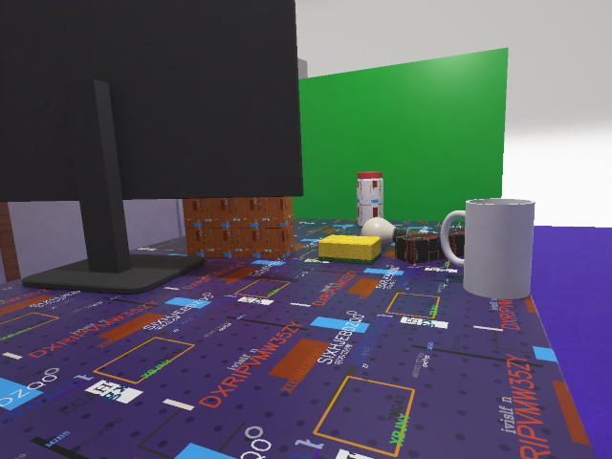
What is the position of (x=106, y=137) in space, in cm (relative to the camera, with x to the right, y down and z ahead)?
(-27.9, -12.9, 51.9)

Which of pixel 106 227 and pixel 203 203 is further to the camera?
pixel 203 203

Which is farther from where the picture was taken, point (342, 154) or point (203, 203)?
point (342, 154)

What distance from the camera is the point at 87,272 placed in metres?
0.558

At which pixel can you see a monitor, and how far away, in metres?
(144,117), 0.515 metres

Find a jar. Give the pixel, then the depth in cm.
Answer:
(369, 196), 87.0 cm

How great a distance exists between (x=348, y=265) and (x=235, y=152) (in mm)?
238

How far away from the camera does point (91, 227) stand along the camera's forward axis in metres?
0.543

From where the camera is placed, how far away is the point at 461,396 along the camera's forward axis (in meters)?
0.242

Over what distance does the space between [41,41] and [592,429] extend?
164.6cm

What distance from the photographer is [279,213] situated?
2.021 feet

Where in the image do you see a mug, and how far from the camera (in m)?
(494, 247), 0.400 m

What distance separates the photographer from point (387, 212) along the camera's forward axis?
1.245m

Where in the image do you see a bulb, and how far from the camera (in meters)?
(383, 230), 0.637 meters

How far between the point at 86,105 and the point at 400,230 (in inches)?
20.03

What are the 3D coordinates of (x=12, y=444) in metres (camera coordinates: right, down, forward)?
(-0.171, 0.125, 0.216)

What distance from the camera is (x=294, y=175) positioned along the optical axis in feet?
1.527

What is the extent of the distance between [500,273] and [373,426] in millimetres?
260

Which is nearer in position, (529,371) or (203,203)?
(529,371)

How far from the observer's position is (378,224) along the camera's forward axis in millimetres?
642

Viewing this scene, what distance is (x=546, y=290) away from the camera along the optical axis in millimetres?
2322
